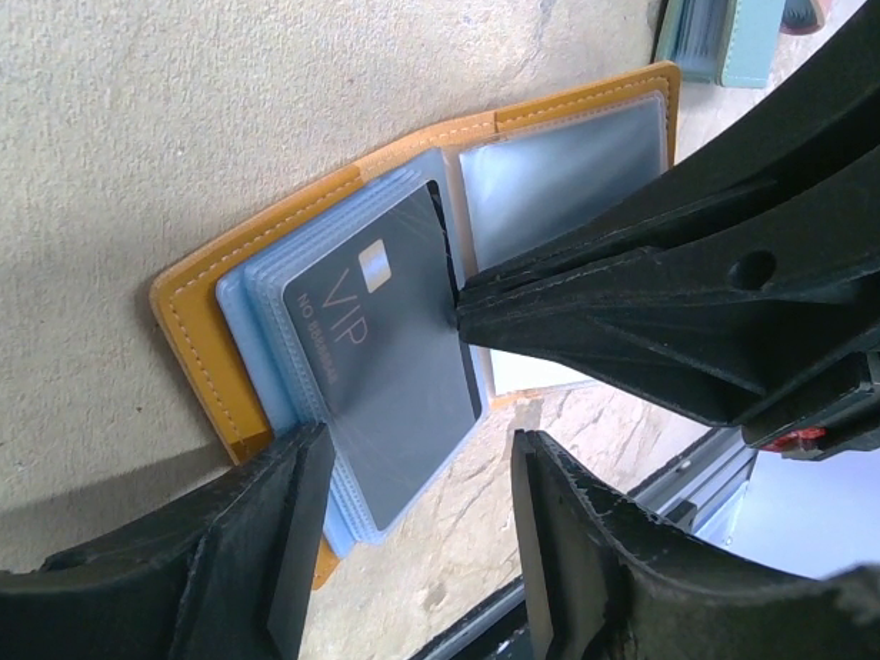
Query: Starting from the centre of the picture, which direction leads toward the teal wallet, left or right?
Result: right
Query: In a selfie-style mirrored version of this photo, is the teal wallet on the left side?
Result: yes
